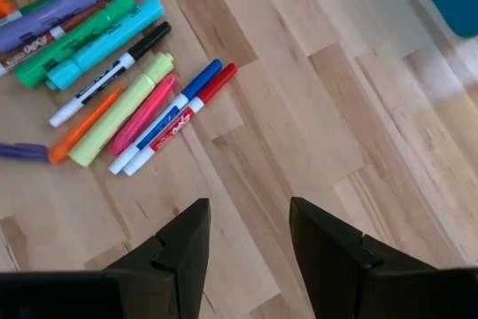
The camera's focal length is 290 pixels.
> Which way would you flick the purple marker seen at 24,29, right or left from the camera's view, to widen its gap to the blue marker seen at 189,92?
left
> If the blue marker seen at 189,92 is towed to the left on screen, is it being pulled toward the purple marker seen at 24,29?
yes
